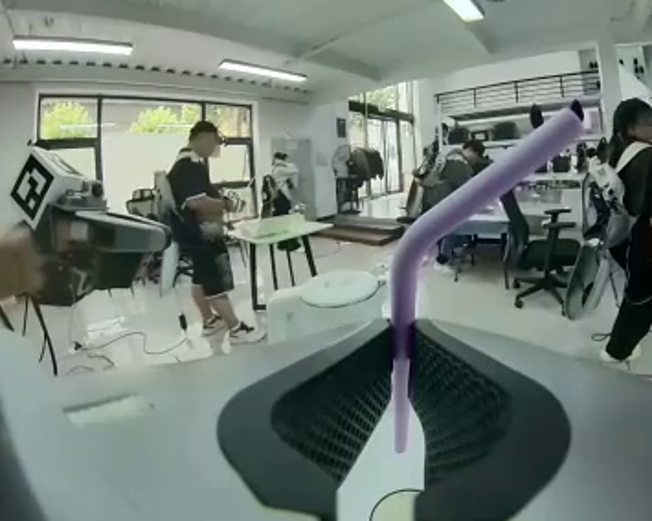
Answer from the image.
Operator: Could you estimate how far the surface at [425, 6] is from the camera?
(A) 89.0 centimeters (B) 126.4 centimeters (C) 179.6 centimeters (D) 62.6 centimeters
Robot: (C)
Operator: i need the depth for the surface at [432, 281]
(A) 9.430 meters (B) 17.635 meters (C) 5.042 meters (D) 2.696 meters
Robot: (D)
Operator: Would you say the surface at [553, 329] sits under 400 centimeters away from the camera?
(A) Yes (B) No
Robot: (A)
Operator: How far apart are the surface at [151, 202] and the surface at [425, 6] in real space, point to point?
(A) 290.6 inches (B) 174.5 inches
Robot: (B)
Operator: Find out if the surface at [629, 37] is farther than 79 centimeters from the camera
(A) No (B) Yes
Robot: (B)
